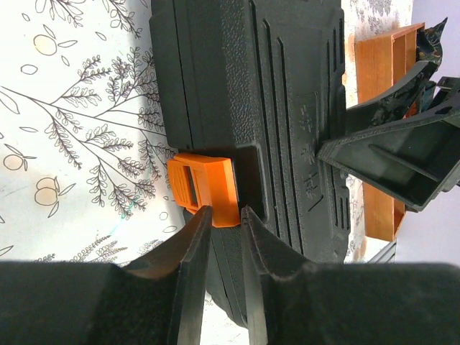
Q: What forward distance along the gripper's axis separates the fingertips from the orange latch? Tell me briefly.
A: Around 1.0cm forward.
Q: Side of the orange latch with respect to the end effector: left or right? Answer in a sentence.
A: I'm going with left.
